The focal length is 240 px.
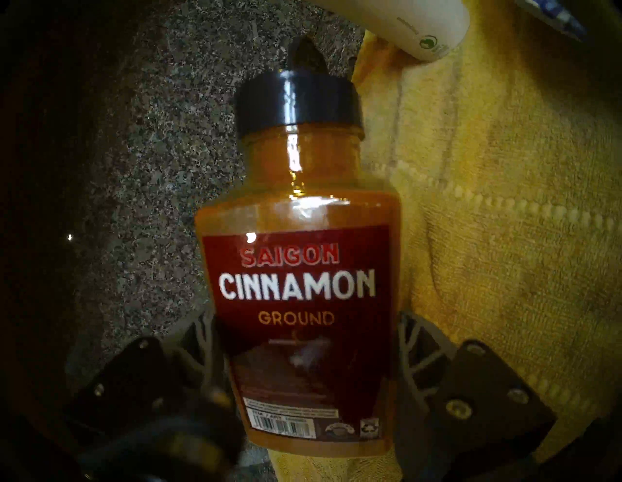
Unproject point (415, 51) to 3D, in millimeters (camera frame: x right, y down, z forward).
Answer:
(74, -134, 144)

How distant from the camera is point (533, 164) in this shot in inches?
3.67

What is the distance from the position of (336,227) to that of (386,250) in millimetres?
19

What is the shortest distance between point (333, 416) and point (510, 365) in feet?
0.272

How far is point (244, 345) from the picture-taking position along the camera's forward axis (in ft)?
0.302

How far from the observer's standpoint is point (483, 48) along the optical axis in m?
0.114

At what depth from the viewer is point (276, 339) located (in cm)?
8.7

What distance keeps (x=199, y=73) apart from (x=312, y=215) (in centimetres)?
39.5

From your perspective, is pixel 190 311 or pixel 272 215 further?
pixel 190 311

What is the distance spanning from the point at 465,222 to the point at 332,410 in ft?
0.368

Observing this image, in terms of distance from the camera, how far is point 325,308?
8.2 cm

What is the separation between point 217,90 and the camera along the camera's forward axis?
1.132ft

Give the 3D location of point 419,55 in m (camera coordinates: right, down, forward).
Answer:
(0.078, -0.133, 0.147)

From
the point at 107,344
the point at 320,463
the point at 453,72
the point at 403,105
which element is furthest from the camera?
the point at 107,344

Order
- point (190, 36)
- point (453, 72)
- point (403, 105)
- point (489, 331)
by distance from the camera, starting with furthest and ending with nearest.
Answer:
point (190, 36) > point (403, 105) > point (453, 72) > point (489, 331)

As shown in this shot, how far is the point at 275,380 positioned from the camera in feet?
0.301

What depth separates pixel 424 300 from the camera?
13.6cm

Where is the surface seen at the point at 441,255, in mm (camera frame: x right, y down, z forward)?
(75, 8, 130)

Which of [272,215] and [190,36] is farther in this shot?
[190,36]

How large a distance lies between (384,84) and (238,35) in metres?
0.311

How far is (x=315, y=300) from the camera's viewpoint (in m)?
0.082

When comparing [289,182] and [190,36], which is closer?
[289,182]

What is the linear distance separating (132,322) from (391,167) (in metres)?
0.460
